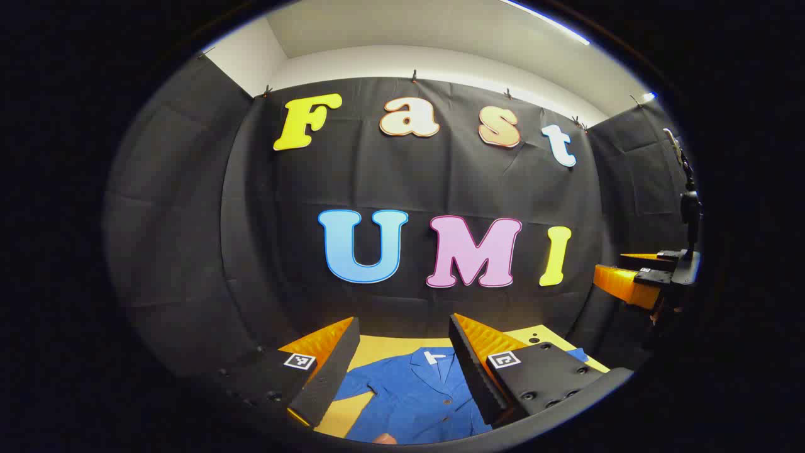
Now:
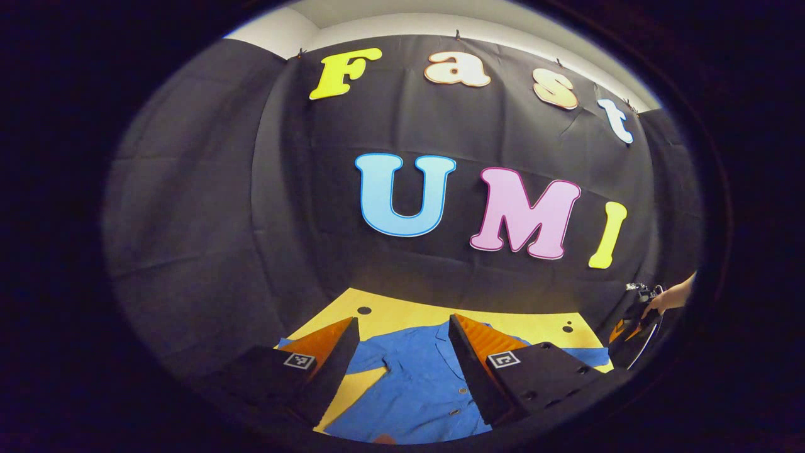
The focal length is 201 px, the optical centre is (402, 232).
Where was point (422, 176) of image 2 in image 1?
[379, 229]
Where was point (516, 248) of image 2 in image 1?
[468, 282]
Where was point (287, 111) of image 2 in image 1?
[251, 159]
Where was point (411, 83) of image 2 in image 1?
[367, 136]
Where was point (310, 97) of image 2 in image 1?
[274, 147]
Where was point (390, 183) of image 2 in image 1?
[351, 237]
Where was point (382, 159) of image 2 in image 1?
[342, 215]
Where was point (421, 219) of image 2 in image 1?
[381, 267]
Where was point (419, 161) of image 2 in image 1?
[375, 216]
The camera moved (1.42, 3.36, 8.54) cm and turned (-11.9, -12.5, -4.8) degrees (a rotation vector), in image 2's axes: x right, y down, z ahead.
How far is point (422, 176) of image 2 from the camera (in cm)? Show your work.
Same point in image 1: (379, 229)
Lens distortion: too large to triangulate
Estimated depth ≈ 58.2 cm
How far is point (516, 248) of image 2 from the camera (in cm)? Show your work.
Same point in image 1: (468, 282)
Lens distortion: too large to triangulate
Estimated depth ≈ 57.4 cm
